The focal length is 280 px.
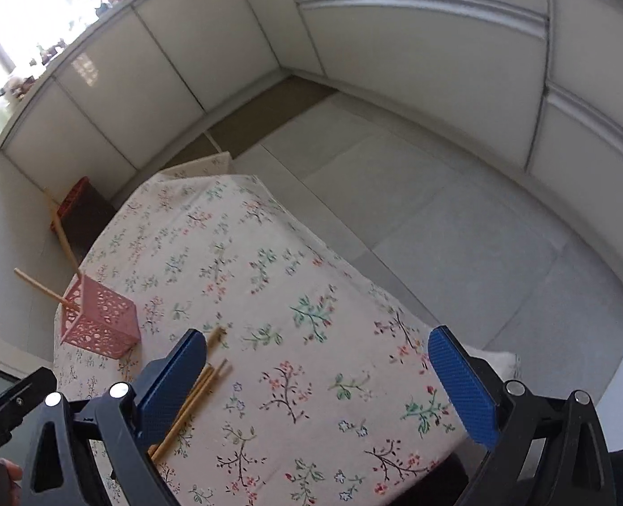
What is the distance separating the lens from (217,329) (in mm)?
276

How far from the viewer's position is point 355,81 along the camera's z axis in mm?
734

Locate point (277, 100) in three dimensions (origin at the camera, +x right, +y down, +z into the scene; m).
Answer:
(-0.147, -0.649, 1.047)

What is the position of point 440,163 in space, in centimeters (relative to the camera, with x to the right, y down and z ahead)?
(32.0, -22.5, 60.8)

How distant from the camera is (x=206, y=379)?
0.249 metres

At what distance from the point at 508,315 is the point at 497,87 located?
0.415m

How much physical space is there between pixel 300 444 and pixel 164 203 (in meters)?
0.431

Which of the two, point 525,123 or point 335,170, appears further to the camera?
point 335,170

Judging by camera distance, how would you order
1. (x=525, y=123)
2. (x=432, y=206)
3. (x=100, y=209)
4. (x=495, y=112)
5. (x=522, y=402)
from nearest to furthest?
(x=522, y=402) → (x=525, y=123) → (x=495, y=112) → (x=432, y=206) → (x=100, y=209)

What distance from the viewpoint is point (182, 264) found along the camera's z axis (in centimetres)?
34.6

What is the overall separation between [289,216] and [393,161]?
41.4 cm

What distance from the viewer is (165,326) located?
30.5 centimetres

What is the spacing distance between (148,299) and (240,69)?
1093mm

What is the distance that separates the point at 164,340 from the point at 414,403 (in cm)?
28.6

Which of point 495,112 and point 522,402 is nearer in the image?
point 522,402

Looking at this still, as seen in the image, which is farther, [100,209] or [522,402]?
[100,209]

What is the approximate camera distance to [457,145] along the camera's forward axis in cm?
61.7

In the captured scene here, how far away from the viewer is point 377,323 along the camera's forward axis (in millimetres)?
224

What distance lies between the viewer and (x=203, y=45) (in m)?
0.827

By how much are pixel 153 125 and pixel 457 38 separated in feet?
3.742

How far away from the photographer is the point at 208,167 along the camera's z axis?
564 mm

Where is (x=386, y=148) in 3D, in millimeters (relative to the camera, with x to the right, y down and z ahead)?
(200, -283, 692)

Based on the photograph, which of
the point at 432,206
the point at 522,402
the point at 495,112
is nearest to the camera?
the point at 522,402
